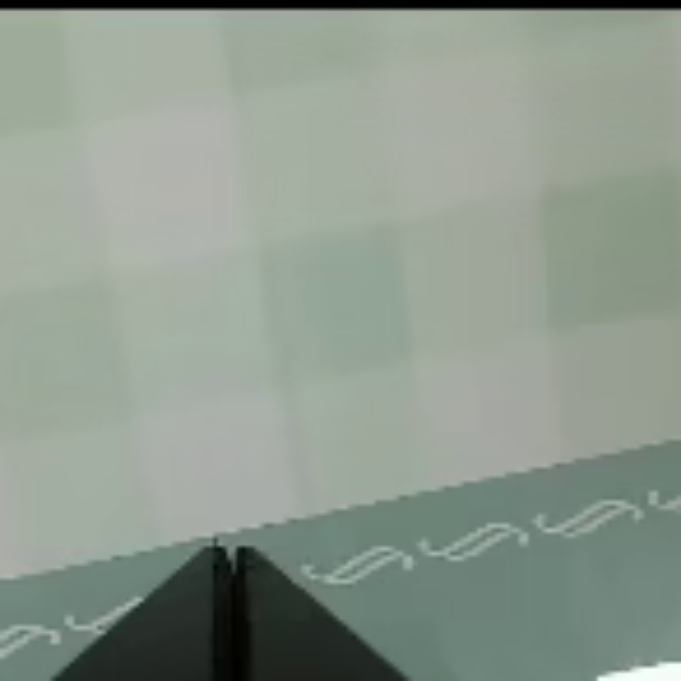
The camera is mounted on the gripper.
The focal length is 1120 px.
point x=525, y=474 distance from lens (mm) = 331
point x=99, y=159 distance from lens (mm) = 291
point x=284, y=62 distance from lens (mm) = 296
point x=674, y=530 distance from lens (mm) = 343
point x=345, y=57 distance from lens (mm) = 298
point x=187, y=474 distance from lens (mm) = 312
